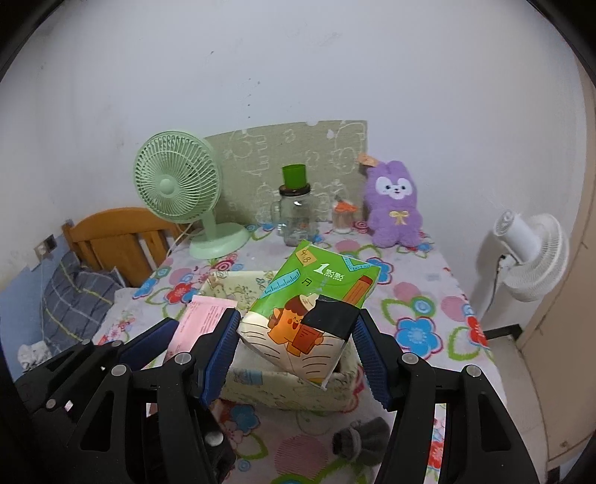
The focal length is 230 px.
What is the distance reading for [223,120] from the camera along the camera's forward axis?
0.526 metres

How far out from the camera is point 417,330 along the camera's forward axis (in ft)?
1.000

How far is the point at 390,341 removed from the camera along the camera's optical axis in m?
0.087

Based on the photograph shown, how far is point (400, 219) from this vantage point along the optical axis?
47.6 centimetres

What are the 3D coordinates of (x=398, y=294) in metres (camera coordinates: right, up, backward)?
(0.181, -0.070, -0.377)

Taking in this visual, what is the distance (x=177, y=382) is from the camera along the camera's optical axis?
0.199 feet

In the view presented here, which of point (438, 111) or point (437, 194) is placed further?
point (437, 194)

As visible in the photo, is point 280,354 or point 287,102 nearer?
point 280,354

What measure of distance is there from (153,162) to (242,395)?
0.442 m

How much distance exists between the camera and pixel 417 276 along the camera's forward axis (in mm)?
410

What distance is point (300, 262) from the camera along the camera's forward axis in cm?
13.0

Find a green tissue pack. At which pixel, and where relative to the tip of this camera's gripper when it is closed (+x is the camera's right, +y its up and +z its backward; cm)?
[312,298], offset (0.7, 1.5, 1.6)

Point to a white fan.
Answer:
(529, 252)

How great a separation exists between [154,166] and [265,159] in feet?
0.988

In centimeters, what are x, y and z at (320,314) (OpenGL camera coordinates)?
(1.1, -2.8, -10.7)

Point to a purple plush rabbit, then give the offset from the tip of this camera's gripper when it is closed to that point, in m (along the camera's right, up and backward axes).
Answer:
[394, 204], offset (0.221, 0.150, -0.349)

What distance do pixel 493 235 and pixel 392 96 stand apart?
0.577 m

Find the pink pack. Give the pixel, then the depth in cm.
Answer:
[202,319], 13.8 cm

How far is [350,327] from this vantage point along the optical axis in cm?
10.2

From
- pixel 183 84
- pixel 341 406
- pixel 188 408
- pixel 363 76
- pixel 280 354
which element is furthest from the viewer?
pixel 183 84
